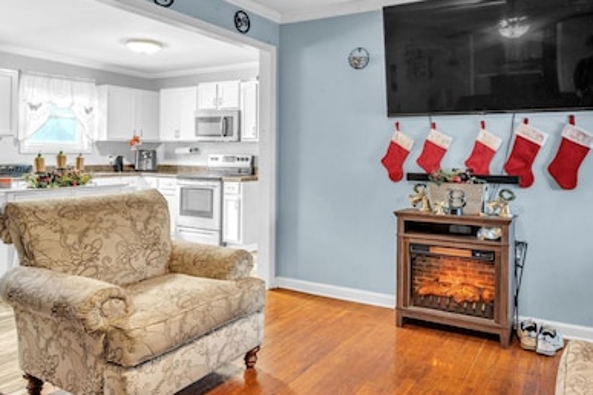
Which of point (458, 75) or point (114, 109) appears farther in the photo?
point (114, 109)

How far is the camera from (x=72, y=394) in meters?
2.23

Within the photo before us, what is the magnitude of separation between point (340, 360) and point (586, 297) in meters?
1.62

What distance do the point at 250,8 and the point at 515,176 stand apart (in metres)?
2.46

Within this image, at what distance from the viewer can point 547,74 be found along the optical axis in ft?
8.44

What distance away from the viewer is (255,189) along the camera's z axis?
18.1ft

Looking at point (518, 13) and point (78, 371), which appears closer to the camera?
point (78, 371)

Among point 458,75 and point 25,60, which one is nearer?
point 458,75

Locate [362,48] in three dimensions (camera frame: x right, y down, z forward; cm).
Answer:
(54, -121, 340)

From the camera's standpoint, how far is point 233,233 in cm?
549

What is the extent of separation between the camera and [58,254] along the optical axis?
234 cm

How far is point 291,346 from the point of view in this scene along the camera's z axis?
9.38 ft

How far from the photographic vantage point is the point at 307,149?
382 centimetres

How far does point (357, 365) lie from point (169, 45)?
4.08 meters

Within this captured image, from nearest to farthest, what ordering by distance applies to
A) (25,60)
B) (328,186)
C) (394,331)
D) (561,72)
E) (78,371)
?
(78,371) < (561,72) < (394,331) < (328,186) < (25,60)

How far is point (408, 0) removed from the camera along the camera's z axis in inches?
122

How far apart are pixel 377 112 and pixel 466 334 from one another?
68.3 inches

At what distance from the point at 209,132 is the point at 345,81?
2943mm

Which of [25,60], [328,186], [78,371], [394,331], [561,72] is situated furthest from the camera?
[25,60]

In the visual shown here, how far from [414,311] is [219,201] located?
3.15 metres

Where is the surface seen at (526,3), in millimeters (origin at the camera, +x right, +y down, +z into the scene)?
(1502, -1266, 2570)

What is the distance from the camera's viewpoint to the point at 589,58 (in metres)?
2.42

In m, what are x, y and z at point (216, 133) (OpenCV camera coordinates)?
(-1.01, -0.86, 5.97)
